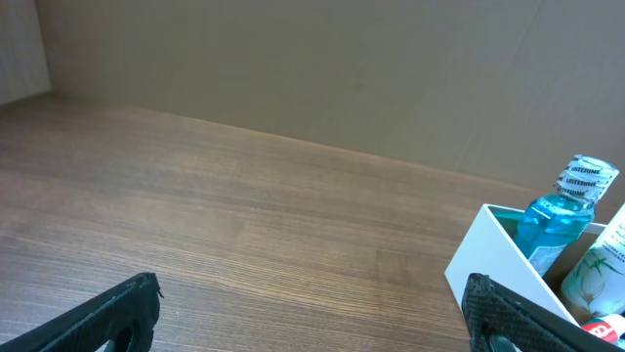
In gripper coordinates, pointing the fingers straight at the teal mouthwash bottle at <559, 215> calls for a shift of 8.2 inches to the right and 2.9 inches down.
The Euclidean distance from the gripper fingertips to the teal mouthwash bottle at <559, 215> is 10.6 inches.
